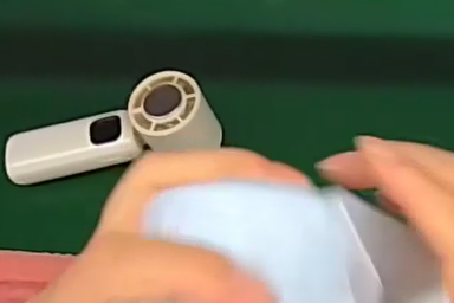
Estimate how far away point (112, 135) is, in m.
0.48
